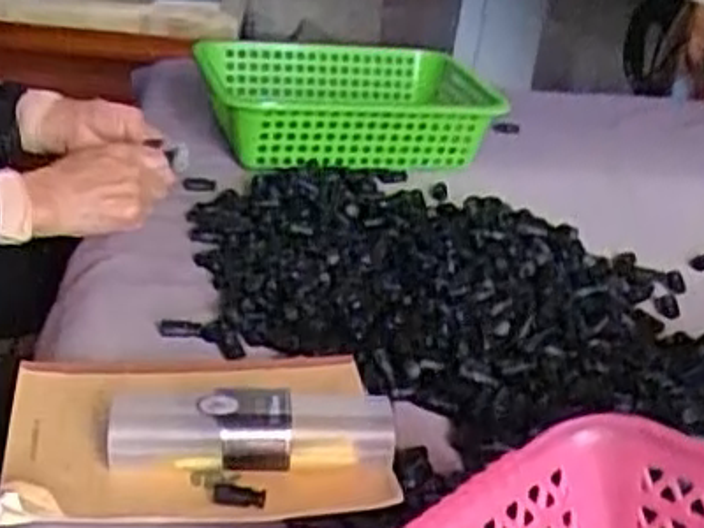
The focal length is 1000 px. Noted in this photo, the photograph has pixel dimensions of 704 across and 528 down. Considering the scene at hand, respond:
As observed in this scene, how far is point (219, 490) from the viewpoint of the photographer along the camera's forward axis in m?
0.541

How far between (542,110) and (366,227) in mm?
464

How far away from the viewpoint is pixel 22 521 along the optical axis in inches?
19.75

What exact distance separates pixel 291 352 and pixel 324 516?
0.553 feet

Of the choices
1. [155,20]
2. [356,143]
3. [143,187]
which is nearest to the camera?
[143,187]

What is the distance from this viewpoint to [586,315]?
74.7 cm

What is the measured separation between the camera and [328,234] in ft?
2.691

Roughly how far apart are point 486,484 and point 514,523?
22 millimetres

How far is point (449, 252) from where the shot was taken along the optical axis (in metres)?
0.751

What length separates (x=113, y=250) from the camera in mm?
790

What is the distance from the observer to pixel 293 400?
560 mm

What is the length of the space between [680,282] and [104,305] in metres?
0.480

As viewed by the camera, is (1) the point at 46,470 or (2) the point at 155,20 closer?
(1) the point at 46,470

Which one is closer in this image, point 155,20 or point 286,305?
point 286,305

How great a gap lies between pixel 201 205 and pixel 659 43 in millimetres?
859

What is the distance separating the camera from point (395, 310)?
0.716 meters

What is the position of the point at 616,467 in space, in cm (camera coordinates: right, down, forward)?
(11.8, 9.0, 44.7)

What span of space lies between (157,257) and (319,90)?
39.4 centimetres

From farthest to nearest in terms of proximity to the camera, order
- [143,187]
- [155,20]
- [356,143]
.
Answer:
[155,20], [356,143], [143,187]

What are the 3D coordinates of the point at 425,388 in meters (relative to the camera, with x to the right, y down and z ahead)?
(0.048, 0.081, 0.656)

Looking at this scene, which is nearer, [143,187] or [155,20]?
[143,187]

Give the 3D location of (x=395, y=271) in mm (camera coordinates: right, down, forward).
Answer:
(32, 6, 750)

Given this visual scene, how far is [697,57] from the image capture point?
129.6 cm
